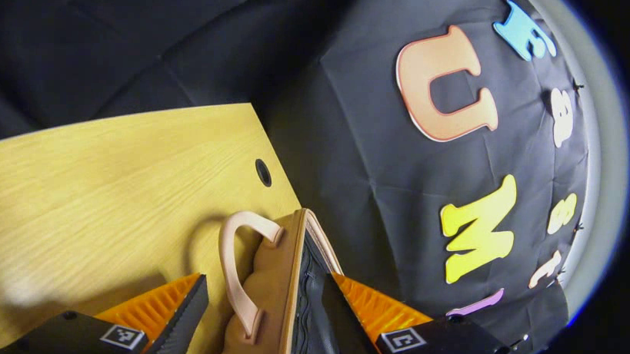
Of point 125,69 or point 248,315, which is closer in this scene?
point 248,315

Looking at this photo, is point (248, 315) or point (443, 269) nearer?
point (248, 315)

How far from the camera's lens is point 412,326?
0.245 feet

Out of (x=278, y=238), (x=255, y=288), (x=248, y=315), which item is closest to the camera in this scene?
(x=248, y=315)

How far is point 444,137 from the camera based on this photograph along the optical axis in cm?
52.9

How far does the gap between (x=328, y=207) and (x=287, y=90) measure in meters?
0.321

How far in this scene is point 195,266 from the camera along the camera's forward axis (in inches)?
6.92

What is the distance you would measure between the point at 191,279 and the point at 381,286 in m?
0.699

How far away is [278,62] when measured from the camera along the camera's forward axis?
47.9cm

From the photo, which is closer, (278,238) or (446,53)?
(278,238)

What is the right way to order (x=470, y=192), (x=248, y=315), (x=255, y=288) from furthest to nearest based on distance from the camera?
(x=470, y=192)
(x=255, y=288)
(x=248, y=315)

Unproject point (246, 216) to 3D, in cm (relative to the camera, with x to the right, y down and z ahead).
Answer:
(-5.8, 3.9, 20.2)

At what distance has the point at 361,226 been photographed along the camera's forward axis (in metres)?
0.604

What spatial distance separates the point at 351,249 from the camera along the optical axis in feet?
2.077

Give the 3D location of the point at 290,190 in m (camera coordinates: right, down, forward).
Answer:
(-0.056, 0.036, 0.559)

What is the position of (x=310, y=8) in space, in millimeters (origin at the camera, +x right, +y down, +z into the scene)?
(10, -415, 420)

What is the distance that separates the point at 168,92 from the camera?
1.606 feet

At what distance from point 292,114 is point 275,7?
28.6 centimetres

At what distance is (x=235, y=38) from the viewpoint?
17.48 inches

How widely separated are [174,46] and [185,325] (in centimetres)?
59.4

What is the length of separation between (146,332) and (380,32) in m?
0.617

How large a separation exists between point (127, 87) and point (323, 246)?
1.984 ft

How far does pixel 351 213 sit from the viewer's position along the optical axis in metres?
0.594
